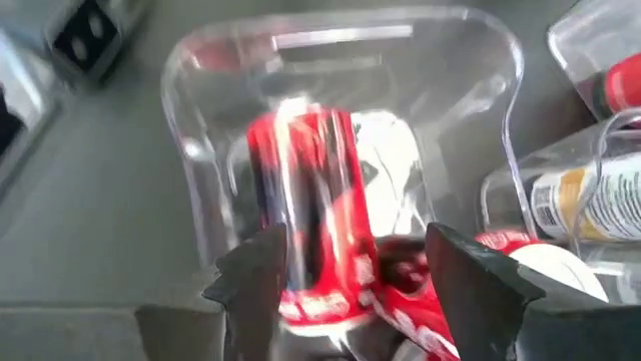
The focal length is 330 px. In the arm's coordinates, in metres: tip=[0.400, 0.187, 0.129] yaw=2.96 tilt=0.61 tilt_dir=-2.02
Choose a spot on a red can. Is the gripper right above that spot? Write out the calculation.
Red can: pixel (310, 192)
Spot straight below the gripper: (321, 244)
Gap right in the picture ≈ -0.006 m
Gap up in the picture ≈ 0.028 m
Picture right, in the arm's axes = (cos(yaw), sin(yaw)) = (cos(2.96), sin(2.96)) = (-0.984, 0.181)
Picture up, in the arm's axes = (-sin(yaw), cos(yaw)) = (-0.181, -0.984)
Move = gap right × picture right + gap up × picture up = -0.006 × (-0.984, 0.181) + 0.028 × (-0.181, -0.984) = (0.001, -0.029) m
New position = tip + move = (0.400, 0.187) + (0.001, -0.029) = (0.401, 0.158) m
Distance to move = √(0.001² + (-0.029)²) = 0.029 m
Lined up (within 0.02 m)? 0.029 ≥ 0.02, so no
